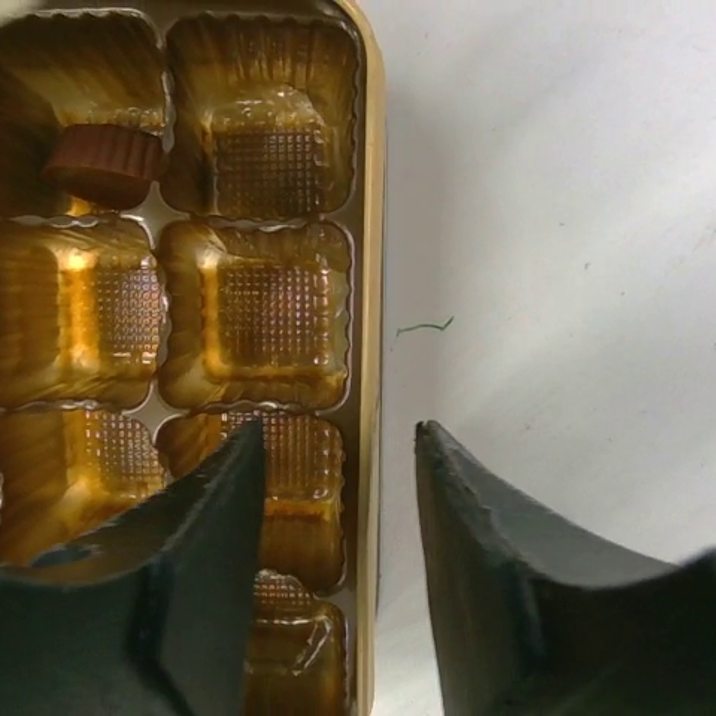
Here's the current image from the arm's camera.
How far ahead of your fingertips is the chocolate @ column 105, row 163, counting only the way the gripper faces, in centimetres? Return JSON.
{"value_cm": 5.7}
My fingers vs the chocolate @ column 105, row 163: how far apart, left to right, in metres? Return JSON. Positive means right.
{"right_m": -0.058}
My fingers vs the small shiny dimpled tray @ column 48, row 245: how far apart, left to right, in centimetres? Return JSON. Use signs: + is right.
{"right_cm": -7.6}
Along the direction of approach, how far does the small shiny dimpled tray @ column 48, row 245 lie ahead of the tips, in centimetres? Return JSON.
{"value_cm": 4.8}
